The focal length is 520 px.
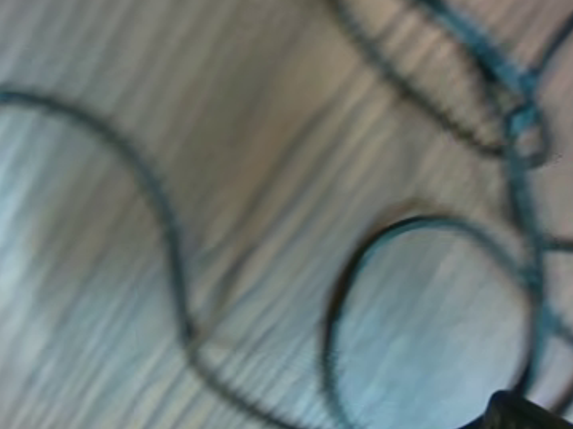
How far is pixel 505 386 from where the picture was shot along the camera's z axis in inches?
9.79

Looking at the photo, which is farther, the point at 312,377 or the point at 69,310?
the point at 312,377

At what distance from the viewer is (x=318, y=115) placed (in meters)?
0.21

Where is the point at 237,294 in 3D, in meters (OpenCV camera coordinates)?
(-0.021, 0.032, 0.210)

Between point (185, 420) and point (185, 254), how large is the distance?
7.1 cm

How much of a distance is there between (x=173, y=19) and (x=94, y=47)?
0.03 m

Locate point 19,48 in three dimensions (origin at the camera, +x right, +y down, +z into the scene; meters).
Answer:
(-0.095, -0.059, 0.176)

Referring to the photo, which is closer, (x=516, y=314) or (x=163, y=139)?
(x=163, y=139)

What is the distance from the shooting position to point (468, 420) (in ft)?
0.81

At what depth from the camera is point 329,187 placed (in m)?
0.21

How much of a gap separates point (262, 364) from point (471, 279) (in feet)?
0.32

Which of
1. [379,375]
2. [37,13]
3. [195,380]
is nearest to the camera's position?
[37,13]

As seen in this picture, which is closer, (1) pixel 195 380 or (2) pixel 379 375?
(1) pixel 195 380

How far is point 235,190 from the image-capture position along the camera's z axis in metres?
0.20

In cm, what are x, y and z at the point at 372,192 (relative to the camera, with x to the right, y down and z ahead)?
(3.5, -0.9, 21.8)

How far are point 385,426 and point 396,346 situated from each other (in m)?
0.04

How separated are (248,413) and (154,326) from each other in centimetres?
5.7

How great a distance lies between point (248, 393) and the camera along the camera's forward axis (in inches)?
8.55

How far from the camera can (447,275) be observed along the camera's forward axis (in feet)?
0.76

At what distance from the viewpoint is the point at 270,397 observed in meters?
0.22

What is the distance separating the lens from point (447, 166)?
22.5 cm

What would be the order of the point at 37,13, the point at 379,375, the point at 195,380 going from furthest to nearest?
1. the point at 379,375
2. the point at 195,380
3. the point at 37,13
